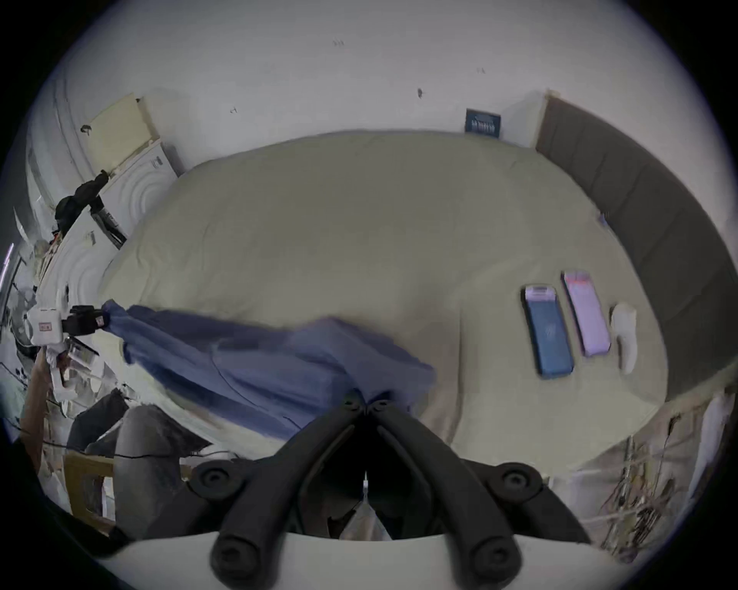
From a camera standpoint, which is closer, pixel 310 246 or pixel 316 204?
pixel 310 246

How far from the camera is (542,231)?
1.187ft

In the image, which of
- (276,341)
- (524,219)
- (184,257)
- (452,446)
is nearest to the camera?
(452,446)

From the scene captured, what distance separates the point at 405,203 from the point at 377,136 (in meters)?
0.56

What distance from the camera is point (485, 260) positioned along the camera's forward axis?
34.0 cm

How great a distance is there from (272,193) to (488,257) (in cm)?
56.0

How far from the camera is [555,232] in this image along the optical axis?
13.94 inches

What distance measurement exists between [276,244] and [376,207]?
0.728ft

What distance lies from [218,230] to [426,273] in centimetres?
52.2

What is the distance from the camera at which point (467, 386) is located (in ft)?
0.79

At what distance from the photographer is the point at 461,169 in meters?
0.53

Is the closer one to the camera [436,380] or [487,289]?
[436,380]

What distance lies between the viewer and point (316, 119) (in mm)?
834

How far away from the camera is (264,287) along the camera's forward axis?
350mm

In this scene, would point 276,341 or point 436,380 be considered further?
point 276,341

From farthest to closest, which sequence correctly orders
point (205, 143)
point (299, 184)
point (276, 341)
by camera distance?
point (205, 143), point (299, 184), point (276, 341)

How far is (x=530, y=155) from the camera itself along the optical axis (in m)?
0.60

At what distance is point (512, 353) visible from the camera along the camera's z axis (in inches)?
10.06

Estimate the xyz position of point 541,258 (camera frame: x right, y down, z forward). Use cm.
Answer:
(32.8, -7.0, 32.9)

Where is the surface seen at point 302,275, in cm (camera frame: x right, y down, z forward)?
(-11.2, -3.4, 35.7)

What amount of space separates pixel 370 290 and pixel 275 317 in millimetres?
152

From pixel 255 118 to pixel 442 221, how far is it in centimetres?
118.2

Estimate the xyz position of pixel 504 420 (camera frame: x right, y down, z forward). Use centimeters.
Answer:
(17.0, 15.7, 21.0)
